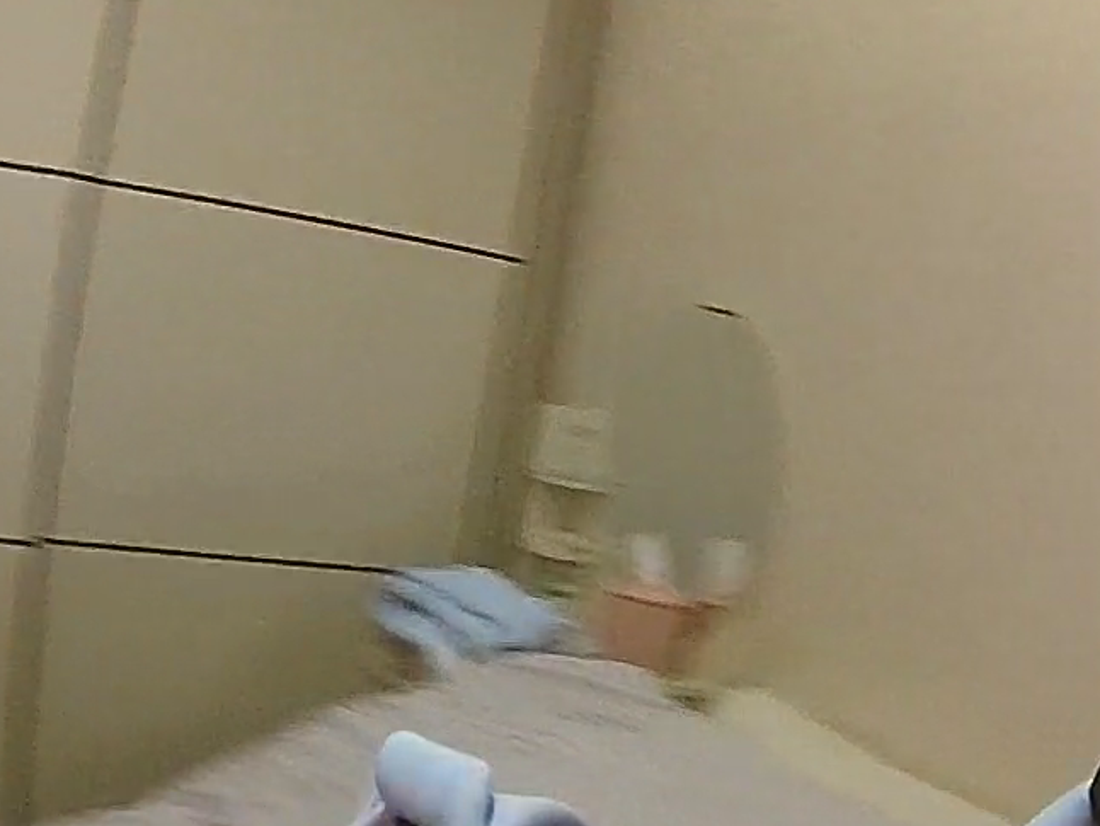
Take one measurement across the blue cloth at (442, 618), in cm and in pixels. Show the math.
True span ≈ 23.0 cm
Endpoints: (390, 633), (531, 594)
Apparent span = √((531 - 390)² + (633 - 594)²) = 146 px
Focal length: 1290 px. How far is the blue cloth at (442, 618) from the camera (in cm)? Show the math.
Distance = focal length · true span / apparent span = 1290 · 23.0 / 146 = 203.2 cm
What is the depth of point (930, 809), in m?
1.333
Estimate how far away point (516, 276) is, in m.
2.295
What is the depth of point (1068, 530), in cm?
138.2
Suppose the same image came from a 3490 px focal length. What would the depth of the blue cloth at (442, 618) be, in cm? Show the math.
Distance = focal length · true span / apparent span = 3490 · 23.0 / 146 = 549.8 cm
